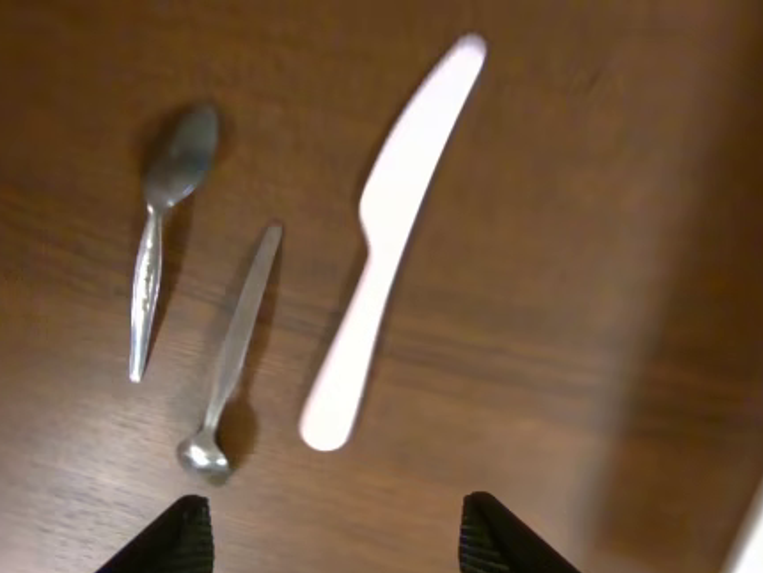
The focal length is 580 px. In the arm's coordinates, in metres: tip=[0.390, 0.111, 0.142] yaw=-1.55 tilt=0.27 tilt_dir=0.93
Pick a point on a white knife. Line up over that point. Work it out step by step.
White knife: at (393, 192)
Going straight down, the gripper lands at: (416, 303)
Offset right in the image ≈ -0.011 m
Offset up in the image ≈ 0.044 m
Image right, in the arm's axes = (cos(yaw), sin(yaw)) = (cos(-1.55), sin(-1.55)) = (0.021, -1.000)
Image up, in the arm's axes = (-sin(yaw), cos(yaw)) = (1.000, 0.021)
Move = offset right · image right + offset up · image up = -0.011 · (0.021, -1.000) + 0.044 · (1.000, 0.021) = (0.044, 0.012) m
Goal = tip + move = (0.390, 0.111) + (0.044, 0.012) = (0.434, 0.123) m
Length of the move = √(0.044² + 0.012²) = 0.046 m
Lined up to begin with (within 0.02 m)? 0.046 ≥ 0.02, so no
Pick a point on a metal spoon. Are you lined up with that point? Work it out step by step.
Metal spoon: at (203, 458)
Going straight down, the gripper lands at: (416, 303)
Offset right in the image ≈ -0.099 m
Offset up in the image ≈ -0.084 m
Image right, in the arm's axes = (cos(yaw), sin(yaw)) = (cos(-1.55), sin(-1.55)) = (0.021, -1.000)
Image up, in the arm's axes = (-sin(yaw), cos(yaw)) = (1.000, 0.021)
Move = offset right · image right + offset up · image up = -0.099 · (0.021, -1.000) + (-0.084) · (1.000, 0.021) = (-0.086, 0.097) m
Goal = tip + move = (0.390, 0.111) + (-0.086, 0.097) = (0.304, 0.208) m
Length of the move = √((-0.086)² + 0.097²) = 0.130 m
Lined up (within 0.02 m)? 0.130 ≥ 0.02, so no
